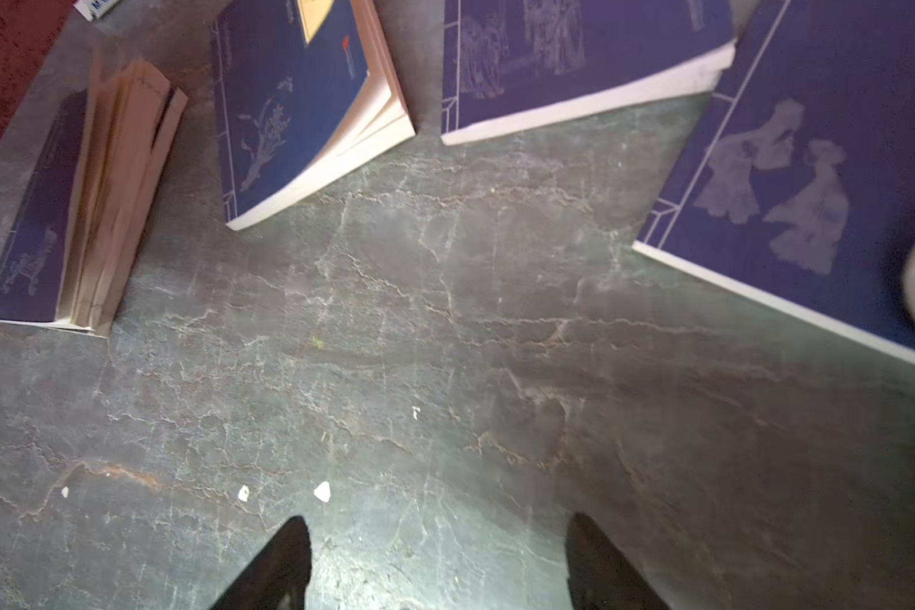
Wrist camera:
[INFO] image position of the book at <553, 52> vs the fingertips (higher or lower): higher
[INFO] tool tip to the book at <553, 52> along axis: 167 mm
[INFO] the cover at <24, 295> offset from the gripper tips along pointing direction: 192 mm
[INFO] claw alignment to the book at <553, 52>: right 58 mm and up 115 mm
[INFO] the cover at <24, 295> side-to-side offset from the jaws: left 299 mm
